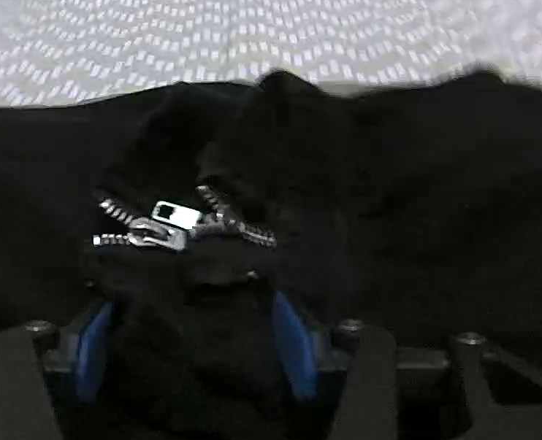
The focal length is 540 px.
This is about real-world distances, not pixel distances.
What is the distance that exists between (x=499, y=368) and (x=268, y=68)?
7.83 inches

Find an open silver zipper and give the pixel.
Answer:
(177, 221)

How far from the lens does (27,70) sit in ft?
0.871

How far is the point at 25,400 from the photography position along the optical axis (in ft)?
0.221

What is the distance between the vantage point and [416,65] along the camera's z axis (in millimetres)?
258

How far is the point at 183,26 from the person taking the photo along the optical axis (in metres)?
0.303

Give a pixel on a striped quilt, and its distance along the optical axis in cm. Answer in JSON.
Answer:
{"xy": [133, 28], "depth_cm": 30.6}

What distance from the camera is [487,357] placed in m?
0.089

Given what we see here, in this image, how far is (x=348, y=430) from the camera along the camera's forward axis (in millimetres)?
66

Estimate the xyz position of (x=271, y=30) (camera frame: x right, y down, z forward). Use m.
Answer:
(0.002, -0.107, 0.296)

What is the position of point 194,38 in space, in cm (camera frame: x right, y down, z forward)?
(-4.1, -10.1, 28.9)

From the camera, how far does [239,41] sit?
0.282m

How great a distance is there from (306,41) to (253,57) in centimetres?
3.6

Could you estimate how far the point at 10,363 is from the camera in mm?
77
